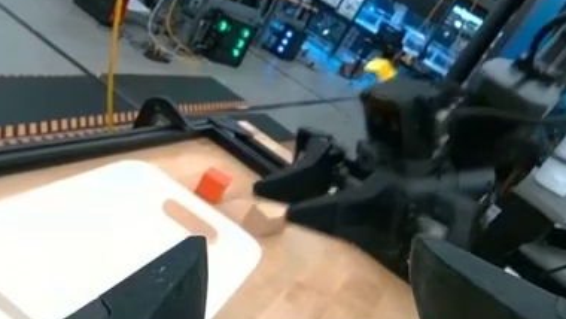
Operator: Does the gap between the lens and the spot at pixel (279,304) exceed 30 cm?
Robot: Yes.
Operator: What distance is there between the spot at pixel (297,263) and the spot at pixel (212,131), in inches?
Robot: They're about 10.8 in apart.
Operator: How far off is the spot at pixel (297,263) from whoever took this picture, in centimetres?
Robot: 56.1 cm, roughly.
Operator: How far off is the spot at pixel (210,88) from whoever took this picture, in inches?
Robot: 151.9 in from the camera.
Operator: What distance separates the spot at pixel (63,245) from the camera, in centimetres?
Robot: Maybe 36.1 cm.
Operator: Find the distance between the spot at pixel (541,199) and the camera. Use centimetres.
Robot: Roughly 99.6 cm.
